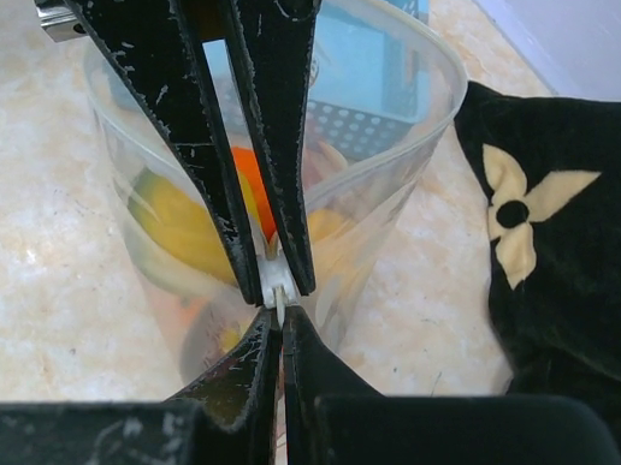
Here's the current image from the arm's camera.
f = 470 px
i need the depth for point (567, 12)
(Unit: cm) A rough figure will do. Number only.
60

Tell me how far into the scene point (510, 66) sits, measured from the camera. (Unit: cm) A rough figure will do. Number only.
61

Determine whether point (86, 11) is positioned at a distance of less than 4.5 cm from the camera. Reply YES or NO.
NO

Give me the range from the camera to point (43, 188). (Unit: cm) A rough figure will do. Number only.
39

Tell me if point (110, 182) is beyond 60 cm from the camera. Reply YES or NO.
NO

